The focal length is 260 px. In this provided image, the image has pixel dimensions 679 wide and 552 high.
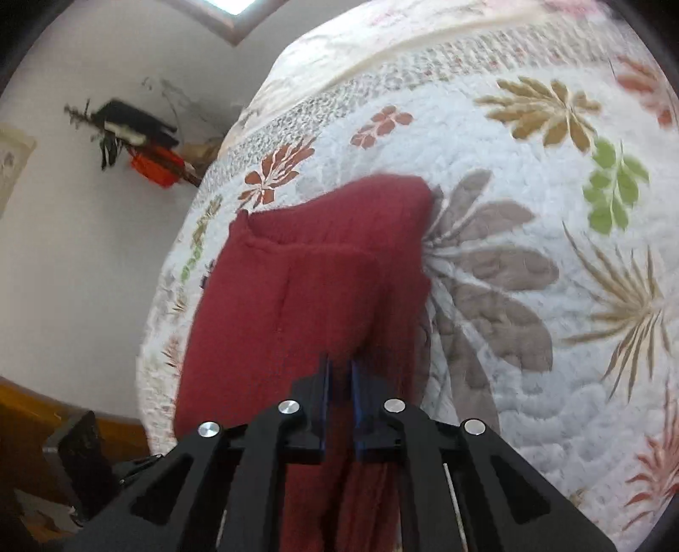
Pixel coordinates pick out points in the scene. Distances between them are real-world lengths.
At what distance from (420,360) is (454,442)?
93 mm

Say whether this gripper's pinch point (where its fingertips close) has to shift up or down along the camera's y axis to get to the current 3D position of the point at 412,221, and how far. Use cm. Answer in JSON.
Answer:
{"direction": "up", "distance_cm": 8.4}

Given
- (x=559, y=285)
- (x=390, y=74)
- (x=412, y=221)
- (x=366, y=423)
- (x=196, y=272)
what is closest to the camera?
(x=366, y=423)

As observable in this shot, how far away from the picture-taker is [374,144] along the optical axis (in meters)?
0.275

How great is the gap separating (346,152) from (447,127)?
0.134 m

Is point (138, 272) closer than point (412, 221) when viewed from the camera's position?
No

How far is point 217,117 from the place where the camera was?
6.345 feet

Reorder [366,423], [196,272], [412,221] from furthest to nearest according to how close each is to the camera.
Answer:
[196,272]
[412,221]
[366,423]

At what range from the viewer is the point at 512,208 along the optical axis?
0.153m

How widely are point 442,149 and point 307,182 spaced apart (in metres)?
0.185

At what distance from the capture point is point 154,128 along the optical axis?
3.949 feet

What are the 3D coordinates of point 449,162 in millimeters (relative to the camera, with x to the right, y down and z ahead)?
(99, -114, 199)

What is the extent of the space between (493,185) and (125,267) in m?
2.213

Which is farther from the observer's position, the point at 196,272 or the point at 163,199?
the point at 163,199

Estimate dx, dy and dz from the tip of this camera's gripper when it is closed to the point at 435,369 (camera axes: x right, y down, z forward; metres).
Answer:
(0.059, 0.013, 0.023)

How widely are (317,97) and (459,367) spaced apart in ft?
1.922

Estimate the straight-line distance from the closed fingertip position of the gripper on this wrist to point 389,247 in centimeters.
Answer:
7.9

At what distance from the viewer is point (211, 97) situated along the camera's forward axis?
5.533ft

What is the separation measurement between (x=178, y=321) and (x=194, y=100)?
8.083 ft

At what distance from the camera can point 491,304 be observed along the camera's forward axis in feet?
0.471

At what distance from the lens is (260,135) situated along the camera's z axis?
551 mm

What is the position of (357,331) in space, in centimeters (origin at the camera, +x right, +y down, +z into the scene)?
(1.0, 2.2, 13.8)

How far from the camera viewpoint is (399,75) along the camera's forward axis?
32.4 centimetres

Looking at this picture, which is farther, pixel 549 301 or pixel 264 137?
pixel 264 137

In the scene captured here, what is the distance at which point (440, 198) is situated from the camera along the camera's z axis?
0.192 metres

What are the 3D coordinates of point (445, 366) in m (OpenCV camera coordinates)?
(0.066, 0.047, 0.149)

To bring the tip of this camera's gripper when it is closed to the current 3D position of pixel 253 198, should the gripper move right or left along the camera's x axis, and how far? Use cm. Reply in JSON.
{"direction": "left", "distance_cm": 14.6}
